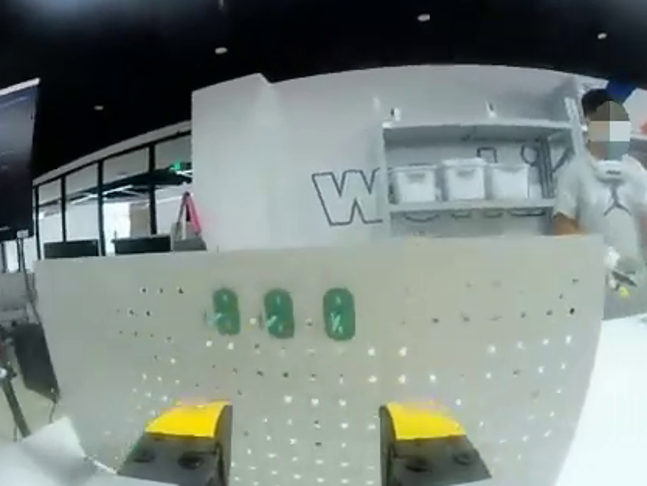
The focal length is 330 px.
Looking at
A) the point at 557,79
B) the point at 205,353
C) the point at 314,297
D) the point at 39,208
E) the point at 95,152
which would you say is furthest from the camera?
the point at 39,208

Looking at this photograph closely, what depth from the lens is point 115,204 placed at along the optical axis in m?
4.098

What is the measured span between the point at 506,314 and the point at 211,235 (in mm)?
2879

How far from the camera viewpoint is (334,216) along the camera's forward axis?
2.819 m

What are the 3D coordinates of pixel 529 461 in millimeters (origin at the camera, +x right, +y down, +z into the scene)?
(219, 221, 233)

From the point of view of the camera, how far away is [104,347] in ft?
1.089

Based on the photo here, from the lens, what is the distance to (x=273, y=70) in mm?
2701

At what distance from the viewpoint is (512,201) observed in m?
1.925

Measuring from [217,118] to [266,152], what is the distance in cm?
61.2

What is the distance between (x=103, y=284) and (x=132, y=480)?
0.353 meters

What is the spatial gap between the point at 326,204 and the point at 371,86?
3.763 feet

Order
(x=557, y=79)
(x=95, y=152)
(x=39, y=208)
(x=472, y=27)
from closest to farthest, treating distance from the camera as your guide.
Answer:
(x=472, y=27), (x=557, y=79), (x=95, y=152), (x=39, y=208)

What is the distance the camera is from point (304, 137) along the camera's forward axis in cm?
283.0

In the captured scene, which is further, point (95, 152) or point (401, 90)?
point (95, 152)

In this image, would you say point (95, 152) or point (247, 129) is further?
point (95, 152)

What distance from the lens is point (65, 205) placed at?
434.0cm

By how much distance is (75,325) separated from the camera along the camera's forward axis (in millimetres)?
344

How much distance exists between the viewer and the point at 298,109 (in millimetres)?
2829

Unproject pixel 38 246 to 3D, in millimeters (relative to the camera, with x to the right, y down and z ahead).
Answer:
(-4998, 7, 4177)

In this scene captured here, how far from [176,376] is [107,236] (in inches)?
193.14

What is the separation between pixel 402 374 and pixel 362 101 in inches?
110.72

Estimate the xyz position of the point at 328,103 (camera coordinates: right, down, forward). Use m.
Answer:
(0.056, -1.252, 2.770)
